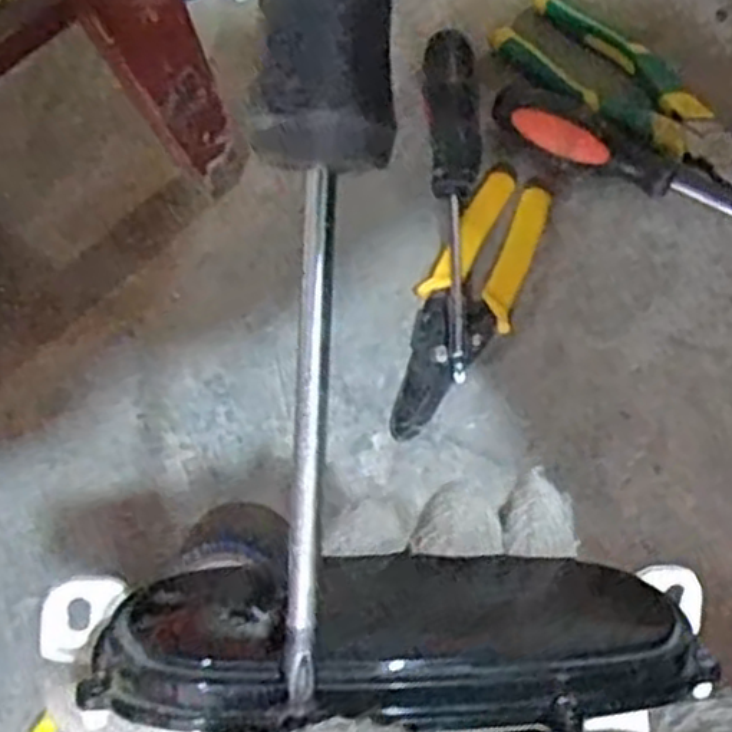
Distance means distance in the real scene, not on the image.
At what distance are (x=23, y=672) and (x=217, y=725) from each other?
0.356 m

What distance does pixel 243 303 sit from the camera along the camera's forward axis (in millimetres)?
574

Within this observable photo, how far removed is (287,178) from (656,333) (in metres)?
0.237

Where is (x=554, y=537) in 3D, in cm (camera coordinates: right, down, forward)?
(4.8, 4.3, 25.3)

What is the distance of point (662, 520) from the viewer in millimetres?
508

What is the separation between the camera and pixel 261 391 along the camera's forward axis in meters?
0.550

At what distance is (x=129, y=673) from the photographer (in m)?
0.203

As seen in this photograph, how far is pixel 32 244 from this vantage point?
58.2 cm

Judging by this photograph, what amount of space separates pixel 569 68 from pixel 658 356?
18.6cm

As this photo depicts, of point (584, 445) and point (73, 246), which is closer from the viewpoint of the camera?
point (584, 445)

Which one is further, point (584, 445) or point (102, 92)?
point (102, 92)

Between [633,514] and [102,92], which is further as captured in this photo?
[102,92]

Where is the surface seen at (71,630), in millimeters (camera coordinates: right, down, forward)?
(-66, 59, 238)

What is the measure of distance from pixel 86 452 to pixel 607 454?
0.275 metres

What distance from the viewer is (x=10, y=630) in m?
0.521

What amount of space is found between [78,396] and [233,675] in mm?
380

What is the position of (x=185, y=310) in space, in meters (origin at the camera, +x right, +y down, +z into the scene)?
(-0.100, -0.032, 0.569)

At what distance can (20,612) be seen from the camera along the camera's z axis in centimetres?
52.4

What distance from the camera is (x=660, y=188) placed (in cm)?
55.7

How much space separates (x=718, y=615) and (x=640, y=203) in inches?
9.21

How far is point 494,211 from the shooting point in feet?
1.871
